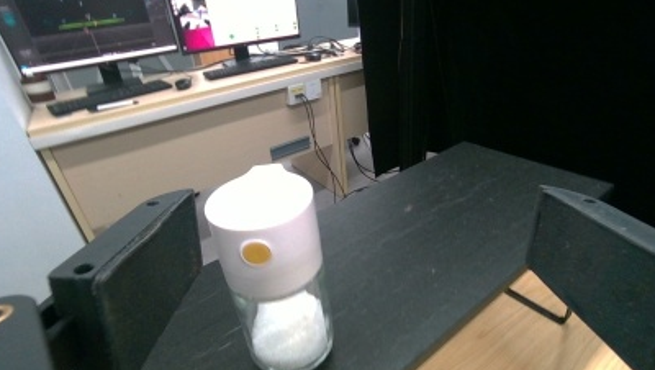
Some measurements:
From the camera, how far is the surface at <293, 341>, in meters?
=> around 0.211 meters
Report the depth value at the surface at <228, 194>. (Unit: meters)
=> around 0.188 meters
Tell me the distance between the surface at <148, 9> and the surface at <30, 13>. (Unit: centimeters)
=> around 44.0 centimeters
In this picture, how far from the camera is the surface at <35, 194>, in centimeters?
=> around 123.1 centimeters
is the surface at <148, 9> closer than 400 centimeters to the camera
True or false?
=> true
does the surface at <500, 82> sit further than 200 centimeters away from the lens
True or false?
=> false
